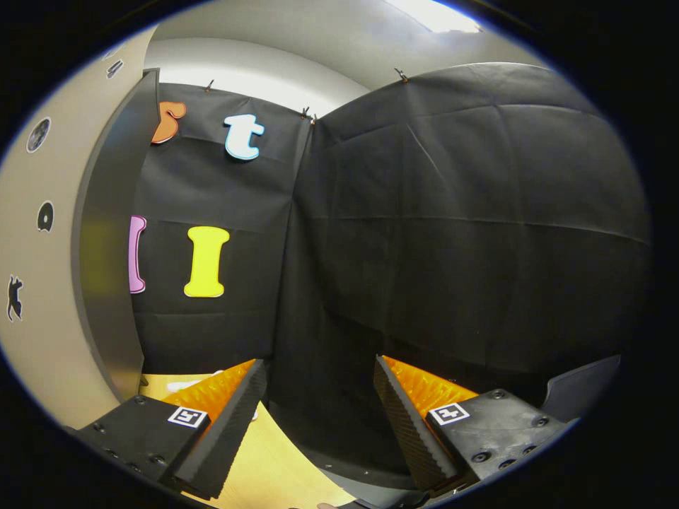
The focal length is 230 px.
Which of pixel (397,255) or the black cloth wall at (464,233) is the shorter distance from the camera?
The black cloth wall at (464,233)
How far from the camera would you say pixel (359,402) is? I need it in millimeters. A rough figure will do. Don't use digits.
Two hundred forty millimetres
closest to cam between pixel (255,265) and pixel (391,310)?
Pixel (391,310)
Could you work out the distance between the black cloth wall at (464,233) and pixel (387,182)? I need it in millimeters. A rough figure will do. Don't use digits.
One hundred eight millimetres
distance from pixel (391,310) to pixel (397,261)? I need it in millimeters. A rough figure will do. Don't use digits.
Fifty-seven millimetres
600 millimetres — is pixel (228,160) closer than that to the camera? True or false?
True
I'd like the distance from the camera to pixel (397,261). I need it in millimeters. A rough figure will do. Don't use digits.
Two hundred twenty-six millimetres
Find the depth of pixel (387,182). I need it in millimeters. A rough figure will do. Don't use digits.
Two hundred forty millimetres
